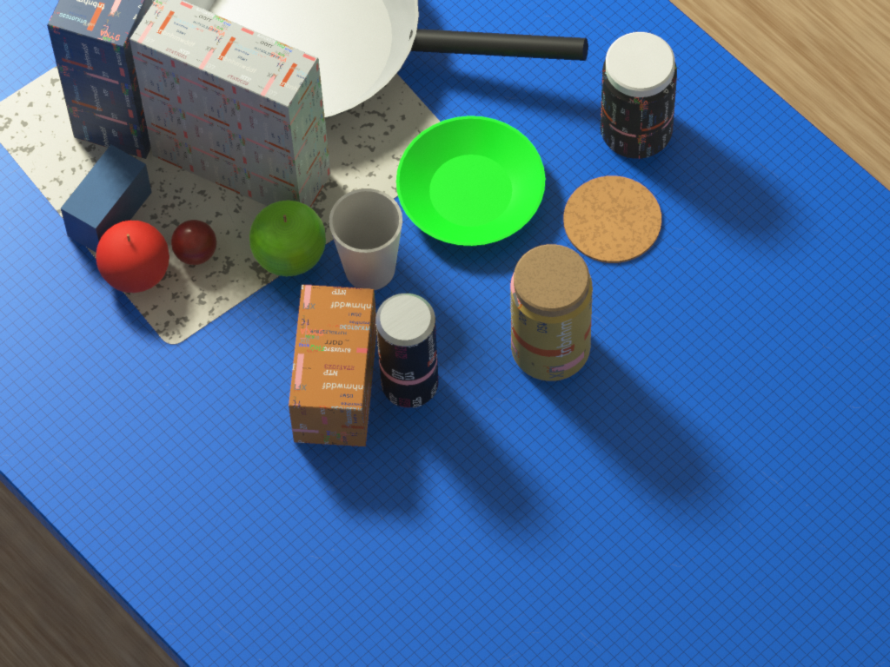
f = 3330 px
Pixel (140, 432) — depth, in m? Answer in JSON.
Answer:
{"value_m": 3.06}
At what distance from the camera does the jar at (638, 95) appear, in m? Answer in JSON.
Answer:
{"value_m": 3.08}
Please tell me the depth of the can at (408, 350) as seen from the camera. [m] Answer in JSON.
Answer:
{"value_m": 2.96}
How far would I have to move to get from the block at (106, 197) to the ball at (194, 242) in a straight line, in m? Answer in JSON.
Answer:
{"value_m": 0.09}
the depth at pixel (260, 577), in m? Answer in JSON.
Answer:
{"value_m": 2.99}
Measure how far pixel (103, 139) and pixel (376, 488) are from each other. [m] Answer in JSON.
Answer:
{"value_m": 0.45}
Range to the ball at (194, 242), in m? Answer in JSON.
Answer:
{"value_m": 3.10}
